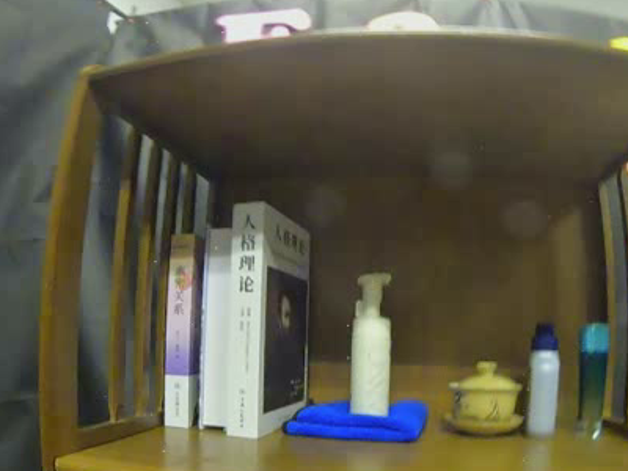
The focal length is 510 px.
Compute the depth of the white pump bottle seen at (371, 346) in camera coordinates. Estimated at 21.2 in.
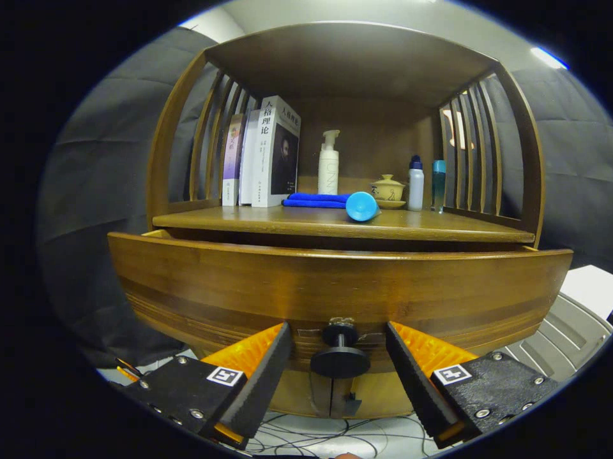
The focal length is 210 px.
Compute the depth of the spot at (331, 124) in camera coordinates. Estimated at 19.8 in.
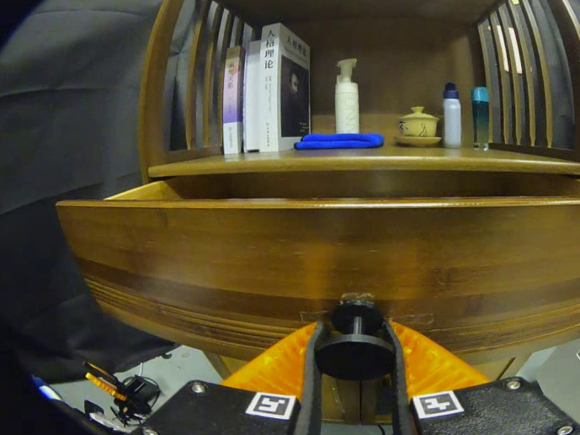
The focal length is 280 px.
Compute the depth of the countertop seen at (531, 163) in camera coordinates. Estimated at 7.4 in.
